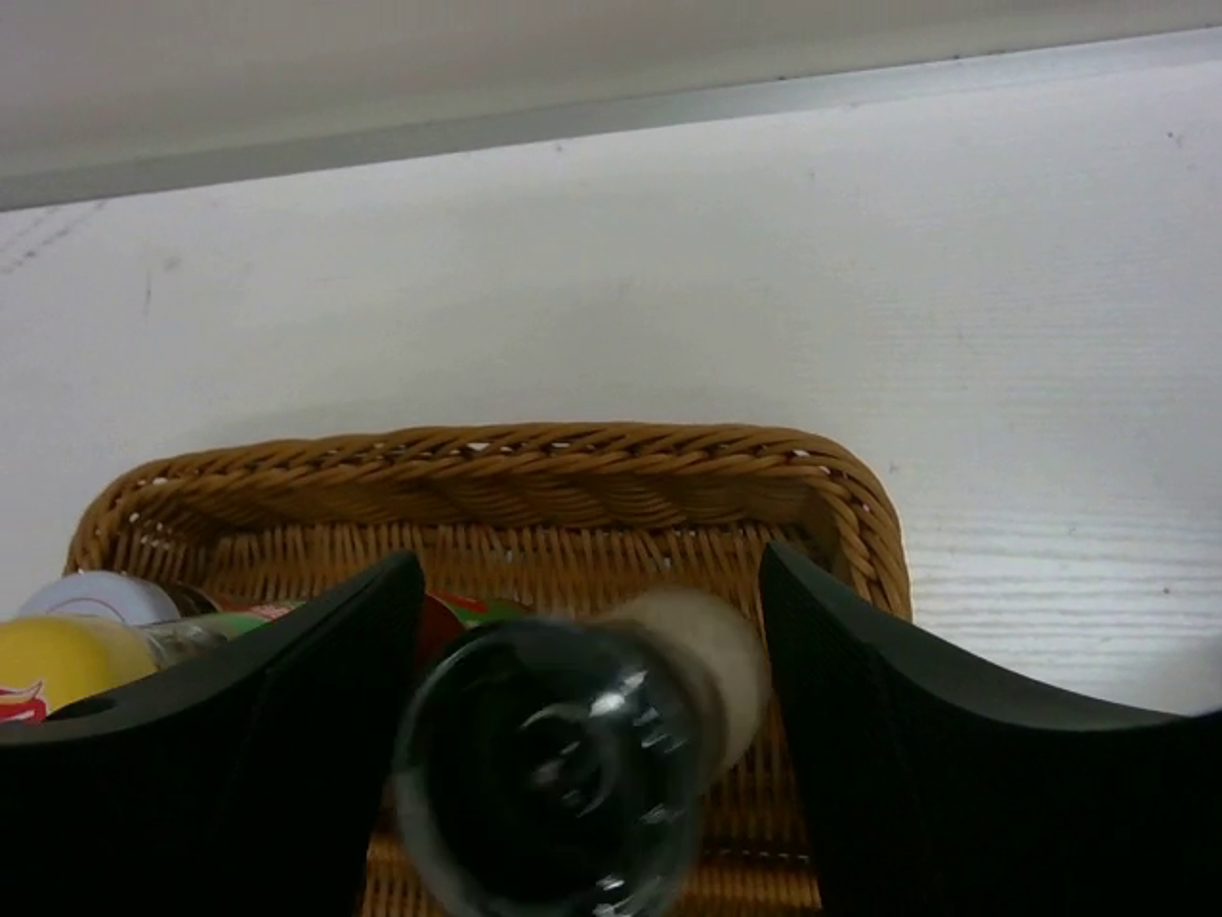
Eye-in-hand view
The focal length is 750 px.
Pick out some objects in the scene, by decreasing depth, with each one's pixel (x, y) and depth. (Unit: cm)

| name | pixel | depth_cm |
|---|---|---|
| brown wicker basket | [577, 520] | 28.0 |
| white lid container | [134, 602] | 21.6 |

